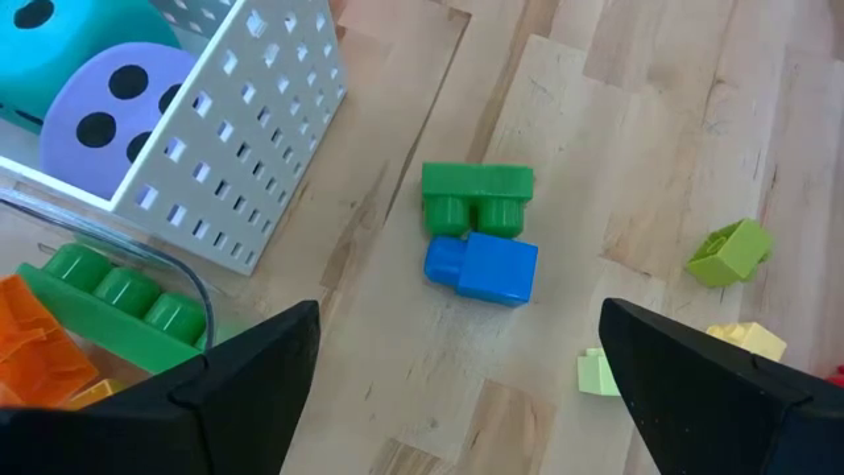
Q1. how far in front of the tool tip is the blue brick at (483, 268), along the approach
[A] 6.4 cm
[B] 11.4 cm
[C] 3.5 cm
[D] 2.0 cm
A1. B

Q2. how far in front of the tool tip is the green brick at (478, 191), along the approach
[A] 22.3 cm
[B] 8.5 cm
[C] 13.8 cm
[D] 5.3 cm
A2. C

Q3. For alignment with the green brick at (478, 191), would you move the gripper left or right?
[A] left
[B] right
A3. B

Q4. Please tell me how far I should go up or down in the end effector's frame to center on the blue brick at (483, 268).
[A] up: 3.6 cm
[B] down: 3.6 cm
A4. B

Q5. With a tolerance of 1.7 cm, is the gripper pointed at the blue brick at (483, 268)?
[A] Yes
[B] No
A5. B

